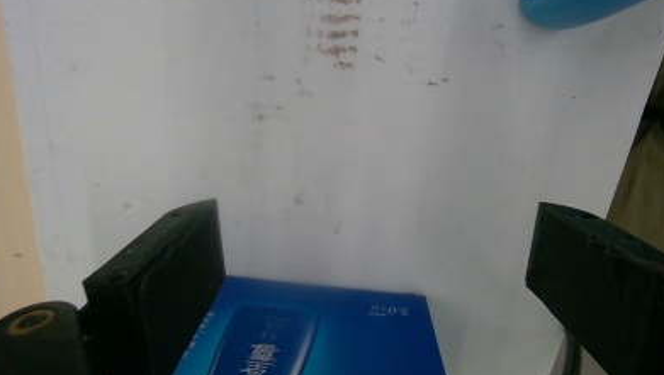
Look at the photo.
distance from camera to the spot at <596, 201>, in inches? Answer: approx. 11.8 in
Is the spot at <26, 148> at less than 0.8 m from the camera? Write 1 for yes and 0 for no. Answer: 1
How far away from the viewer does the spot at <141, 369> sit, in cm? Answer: approx. 6.5 cm
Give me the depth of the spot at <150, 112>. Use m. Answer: approx. 0.305 m
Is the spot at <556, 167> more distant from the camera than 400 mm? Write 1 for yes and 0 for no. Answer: 0
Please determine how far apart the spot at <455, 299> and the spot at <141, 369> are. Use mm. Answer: approx. 314 mm
